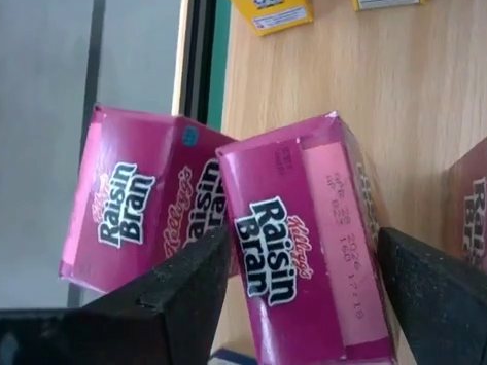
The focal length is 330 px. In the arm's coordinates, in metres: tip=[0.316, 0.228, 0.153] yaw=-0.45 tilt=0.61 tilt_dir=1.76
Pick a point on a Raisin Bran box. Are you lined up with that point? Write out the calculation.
Raisin Bran box: pixel (303, 212)
Where the gripper would land if it went straight down: (305, 241)
Gap right in the image ≈ 0.005 m
Gap up in the image ≈ 0.009 m
Image right, in the arm's axes = (cos(yaw), sin(yaw)) = (cos(-0.45), sin(-0.45)) = (0.900, -0.435)
Image up, in the arm's axes = (-sin(yaw), cos(yaw)) = (0.435, 0.900)
Move = gap right * image right + gap up * image up = 0.005 * (0.900, -0.435) + 0.009 * (0.435, 0.900) = (0.008, 0.006) m
Goal = tip + move = (0.316, 0.228) + (0.008, 0.006) = (0.324, 0.234) m
Distance to move = sqrt(0.008^2 + 0.006^2) = 0.010 m
Lined up (within 0.02 m)? 0.010 < 0.02, so yes
